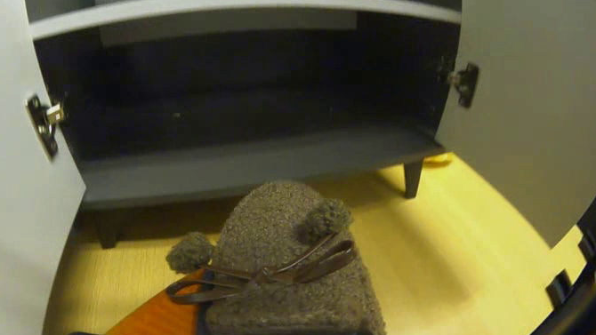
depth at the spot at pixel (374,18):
44.0 cm
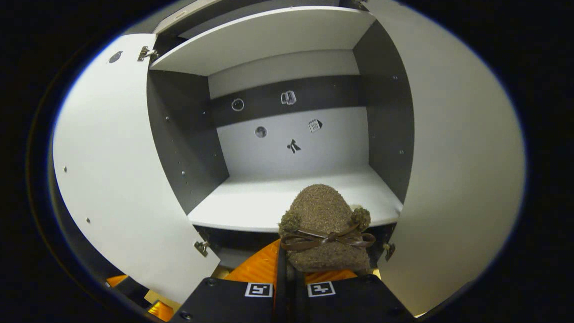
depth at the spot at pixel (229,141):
53.5 cm
